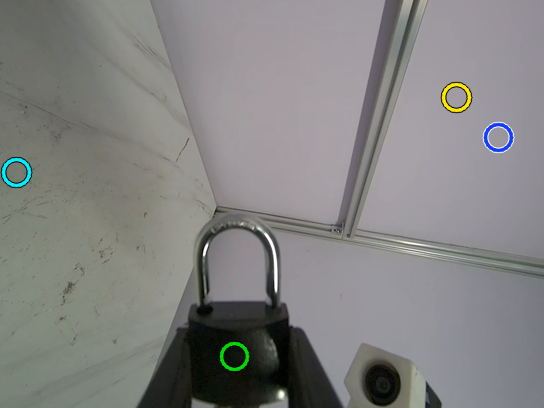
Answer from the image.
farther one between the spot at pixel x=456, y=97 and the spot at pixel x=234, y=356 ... the spot at pixel x=456, y=97
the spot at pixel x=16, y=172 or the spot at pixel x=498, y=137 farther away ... the spot at pixel x=498, y=137
